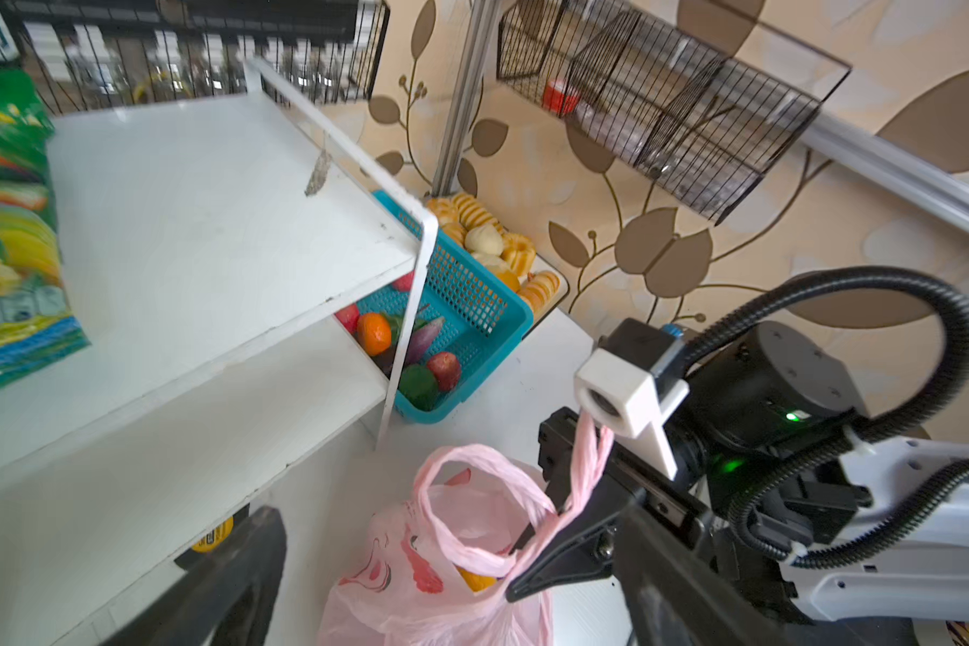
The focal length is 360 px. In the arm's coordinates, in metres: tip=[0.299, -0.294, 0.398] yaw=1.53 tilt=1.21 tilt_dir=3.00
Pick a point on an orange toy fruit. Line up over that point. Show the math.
Orange toy fruit: at (374, 330)
Spot straight below the gripper: (412, 570)
Error right in the picture ≈ -0.027 m
Error up in the picture ≈ 0.316 m
Picture right, in the arm's axes = (cos(yaw), sin(yaw)) = (cos(1.53), sin(1.53)) = (0.041, 0.999)
Picture up, in the arm's axes = (-sin(yaw), cos(yaw)) = (-0.999, 0.041)
Move = error right × picture right + error up × picture up = -0.027 × (0.041, 0.999) + 0.316 × (-0.999, 0.041) = (-0.317, -0.014) m
Goal = tip + move = (0.299, -0.294) + (-0.317, -0.014) = (-0.018, -0.308) m
Length of the move = √((-0.317)² + (-0.014)²) = 0.317 m
Lined up before the move (within 0.02 m)? 0.317 ≥ 0.02, so no
